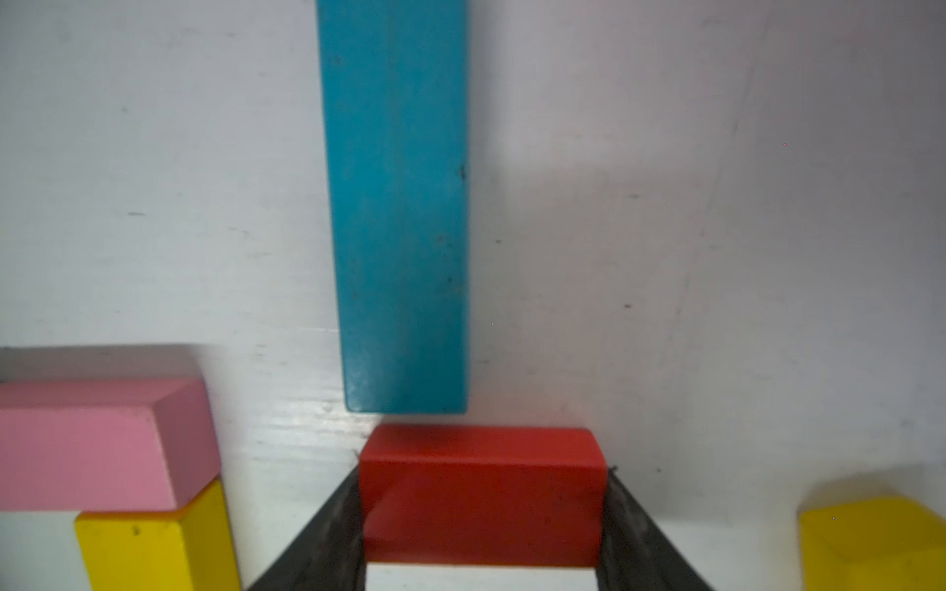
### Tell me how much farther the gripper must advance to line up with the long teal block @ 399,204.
6mm

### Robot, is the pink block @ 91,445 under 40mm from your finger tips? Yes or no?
No

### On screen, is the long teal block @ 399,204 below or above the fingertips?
Above

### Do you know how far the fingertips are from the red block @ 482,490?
21mm

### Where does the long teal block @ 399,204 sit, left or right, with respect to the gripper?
Left

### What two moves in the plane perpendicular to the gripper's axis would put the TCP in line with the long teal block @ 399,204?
Left by 15mm and up by 73mm

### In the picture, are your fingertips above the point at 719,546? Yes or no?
Yes

